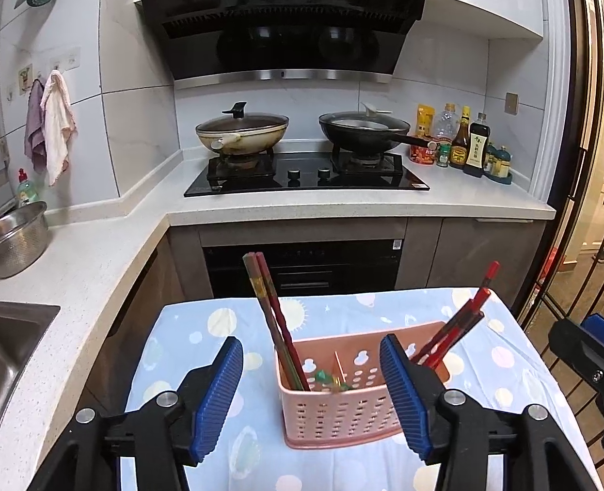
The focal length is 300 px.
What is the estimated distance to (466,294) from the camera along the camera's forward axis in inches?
20.63

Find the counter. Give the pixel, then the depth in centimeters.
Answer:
(103, 291), 46.5 centimeters

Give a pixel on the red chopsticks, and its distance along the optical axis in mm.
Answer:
(461, 323), 208 mm

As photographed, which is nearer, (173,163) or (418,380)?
(418,380)

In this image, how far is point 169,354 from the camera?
1.381 ft

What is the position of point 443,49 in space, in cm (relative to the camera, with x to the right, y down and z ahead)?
(63.7, -91.0, 103.8)

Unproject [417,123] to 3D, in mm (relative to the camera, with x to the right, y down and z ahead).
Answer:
(519, -559, 1205)

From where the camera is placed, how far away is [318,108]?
1175 millimetres

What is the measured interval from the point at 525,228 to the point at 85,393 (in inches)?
51.24

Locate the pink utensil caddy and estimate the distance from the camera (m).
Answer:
(343, 403), 0.243 m

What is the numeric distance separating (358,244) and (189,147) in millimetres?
882

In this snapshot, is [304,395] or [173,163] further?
[173,163]

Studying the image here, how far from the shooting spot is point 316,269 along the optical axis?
893 mm

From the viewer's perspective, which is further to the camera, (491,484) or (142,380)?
(142,380)

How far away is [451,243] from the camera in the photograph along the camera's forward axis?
872 millimetres

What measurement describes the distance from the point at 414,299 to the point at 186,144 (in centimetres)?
115.0

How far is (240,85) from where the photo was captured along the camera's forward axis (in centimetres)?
109.9

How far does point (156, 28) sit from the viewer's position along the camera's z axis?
0.731 meters

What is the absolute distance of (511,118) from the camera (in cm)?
98.7

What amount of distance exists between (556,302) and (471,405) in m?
1.315
